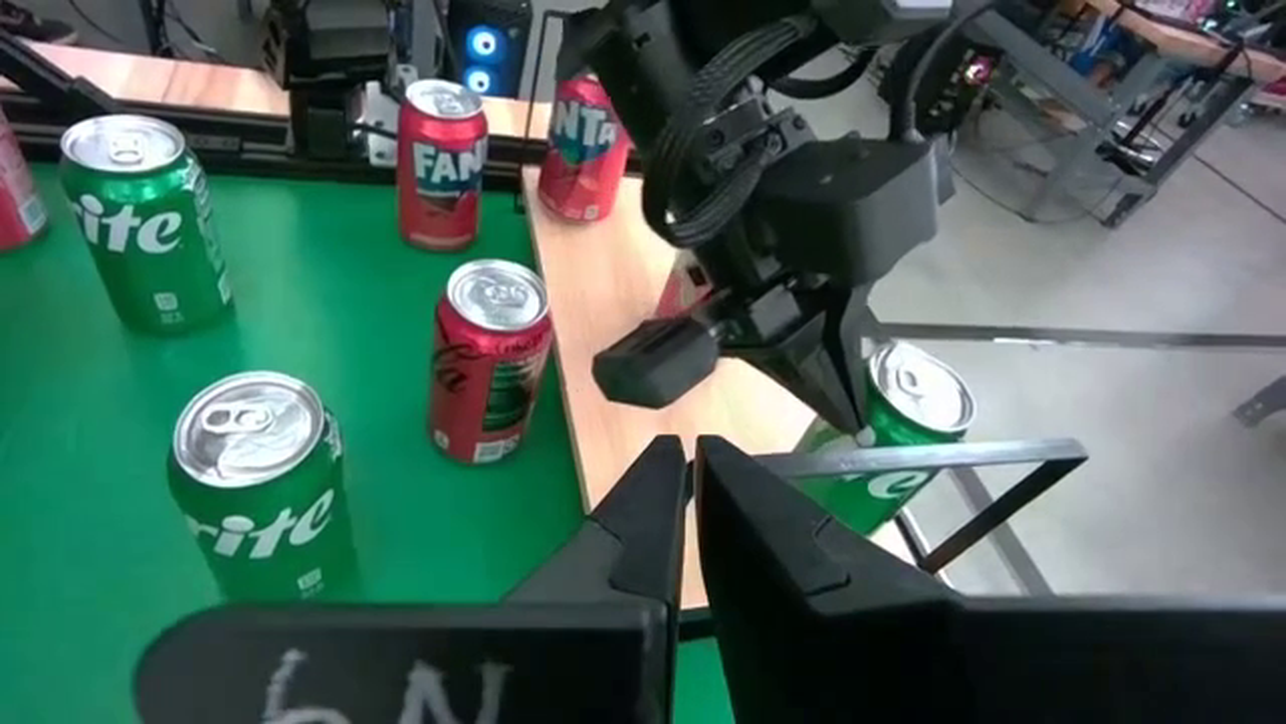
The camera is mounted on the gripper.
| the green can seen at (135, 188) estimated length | 0.127 m |
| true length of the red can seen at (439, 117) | 0.125 m |
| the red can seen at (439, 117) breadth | 0.061 m |
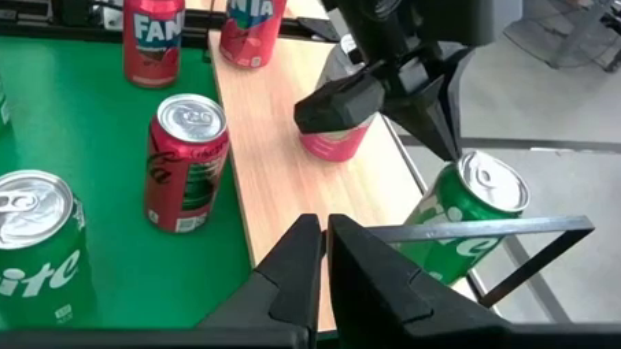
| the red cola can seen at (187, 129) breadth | 0.060 m |
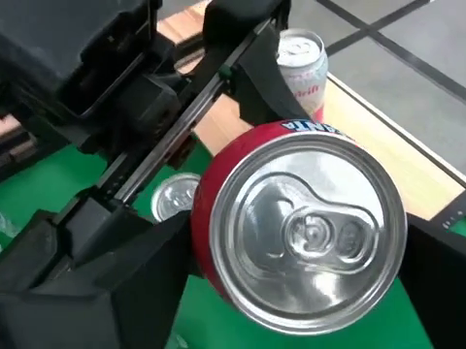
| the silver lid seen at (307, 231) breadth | 0.051 m |
